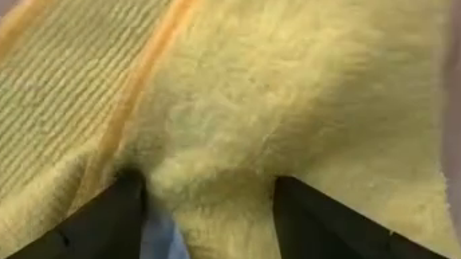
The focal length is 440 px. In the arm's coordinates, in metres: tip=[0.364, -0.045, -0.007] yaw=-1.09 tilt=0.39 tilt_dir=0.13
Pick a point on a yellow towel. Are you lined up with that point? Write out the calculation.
Yellow towel: pixel (205, 179)
Spot straight below the gripper: (216, 198)
Gap right in the image ~ -0.004 m
Gap up in the image ~ 0.005 m
Image right, in the arm's axes = (cos(yaw), sin(yaw)) = (cos(-1.09), sin(-1.09)) = (0.462, -0.887)
Image up, in the arm's axes = (-sin(yaw), cos(yaw)) = (0.887, 0.462)
Move = gap right * image right + gap up * image up = -0.004 * (0.462, -0.887) + 0.005 * (0.887, 0.462) = (0.003, 0.006) m
Goal = tip + move = (0.364, -0.045) + (0.003, 0.006) = (0.367, -0.039) m
Length of the move = sqrt(0.003**2 + 0.006**2) = 0.007 m
Lined up (within 0.02 m)? 0.007 < 0.02, so yes
